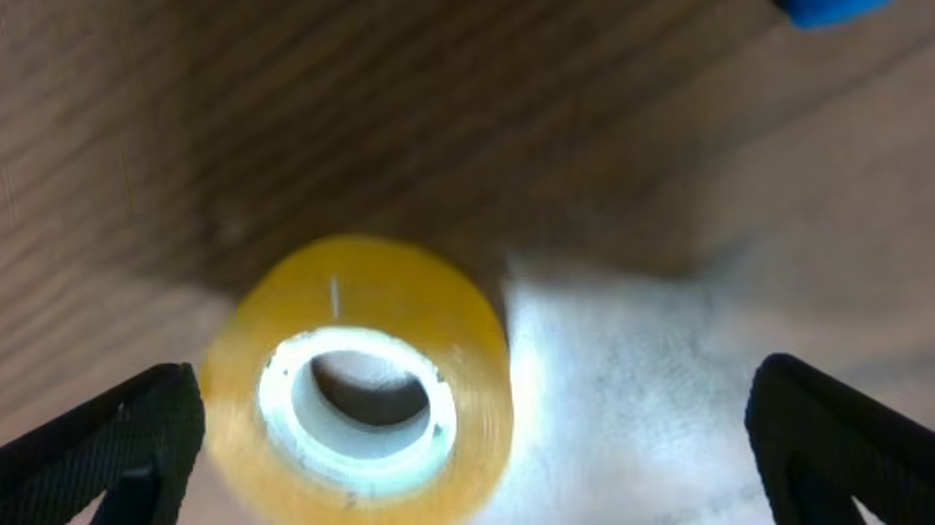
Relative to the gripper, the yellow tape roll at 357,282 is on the left.
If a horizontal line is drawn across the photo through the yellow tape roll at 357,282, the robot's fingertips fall below it.
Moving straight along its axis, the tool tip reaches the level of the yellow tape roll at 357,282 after 1.7 centimetres.
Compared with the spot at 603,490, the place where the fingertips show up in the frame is higher.
